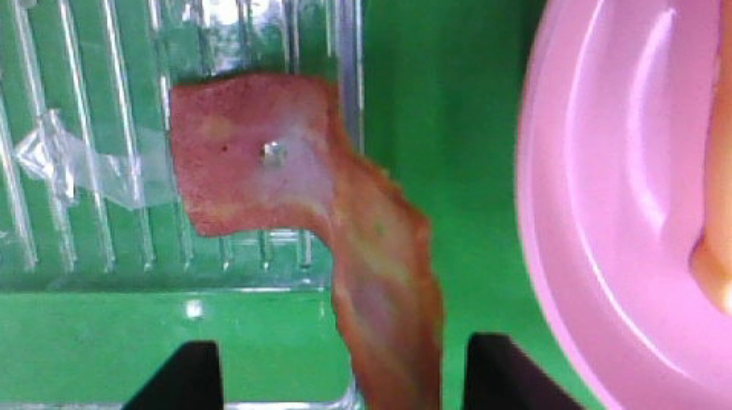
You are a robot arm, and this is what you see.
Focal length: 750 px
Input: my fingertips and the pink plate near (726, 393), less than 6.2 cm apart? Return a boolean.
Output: False
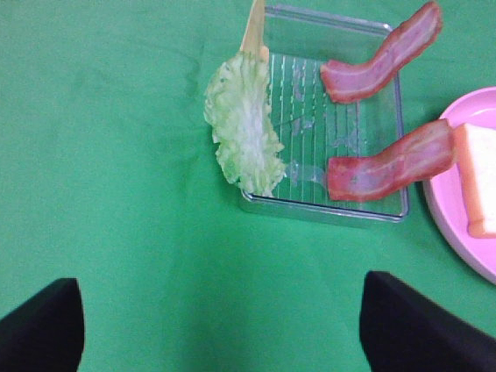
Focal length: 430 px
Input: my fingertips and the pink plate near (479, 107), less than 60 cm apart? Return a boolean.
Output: True
